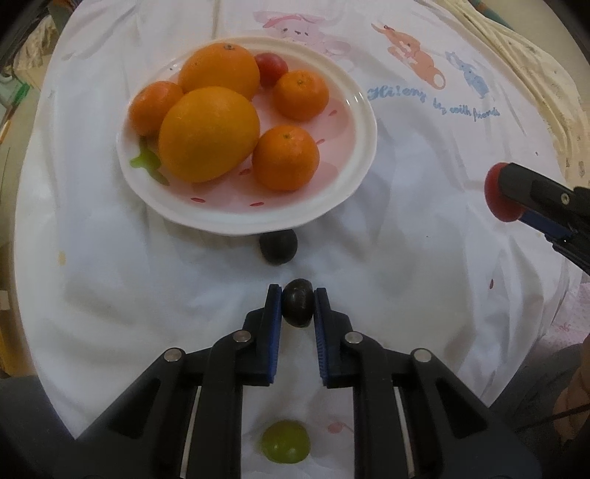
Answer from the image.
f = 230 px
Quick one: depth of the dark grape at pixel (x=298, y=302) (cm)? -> 10.6 centimetres
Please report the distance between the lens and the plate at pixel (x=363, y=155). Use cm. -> 15.0 centimetres
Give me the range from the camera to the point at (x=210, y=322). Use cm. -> 12.4 centimetres
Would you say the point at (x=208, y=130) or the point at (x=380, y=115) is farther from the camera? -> the point at (x=380, y=115)
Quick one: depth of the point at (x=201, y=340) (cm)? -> 11.9 centimetres
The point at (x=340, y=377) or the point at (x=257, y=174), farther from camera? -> the point at (x=257, y=174)
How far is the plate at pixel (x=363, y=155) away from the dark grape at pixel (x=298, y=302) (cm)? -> 11.1 centimetres
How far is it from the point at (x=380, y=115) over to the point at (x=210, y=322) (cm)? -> 21.7 centimetres
